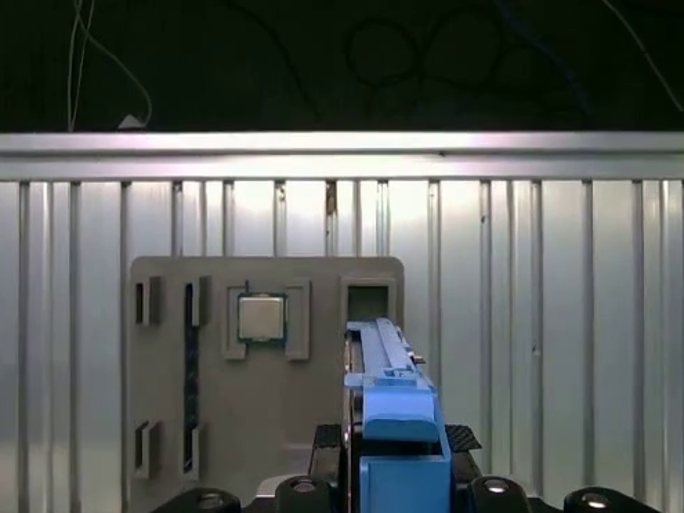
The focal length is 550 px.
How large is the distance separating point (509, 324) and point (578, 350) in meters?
0.058

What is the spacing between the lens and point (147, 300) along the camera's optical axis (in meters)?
0.397

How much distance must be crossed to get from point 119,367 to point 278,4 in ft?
3.442

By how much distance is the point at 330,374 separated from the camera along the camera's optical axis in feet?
1.371

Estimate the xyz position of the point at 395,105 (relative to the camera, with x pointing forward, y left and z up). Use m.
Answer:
(1.240, -0.124, 0.345)

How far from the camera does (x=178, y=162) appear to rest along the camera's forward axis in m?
0.427

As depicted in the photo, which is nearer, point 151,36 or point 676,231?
point 676,231

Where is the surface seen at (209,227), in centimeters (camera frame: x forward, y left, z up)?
(42.6, 10.2, 2.3)

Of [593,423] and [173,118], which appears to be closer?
[593,423]

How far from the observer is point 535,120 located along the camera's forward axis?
1.236 meters

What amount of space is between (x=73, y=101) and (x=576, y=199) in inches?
47.36

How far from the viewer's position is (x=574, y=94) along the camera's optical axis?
1.233m

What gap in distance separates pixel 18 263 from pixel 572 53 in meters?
1.219

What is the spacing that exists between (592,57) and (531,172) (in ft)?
3.276

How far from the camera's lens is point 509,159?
423 millimetres

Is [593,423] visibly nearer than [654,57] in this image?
Yes

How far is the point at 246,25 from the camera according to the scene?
124.4 cm

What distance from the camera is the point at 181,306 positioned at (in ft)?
1.373

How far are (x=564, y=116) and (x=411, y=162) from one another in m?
0.962

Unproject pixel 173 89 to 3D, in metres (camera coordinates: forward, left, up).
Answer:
(1.252, 0.387, 0.385)

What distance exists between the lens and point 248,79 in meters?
1.246
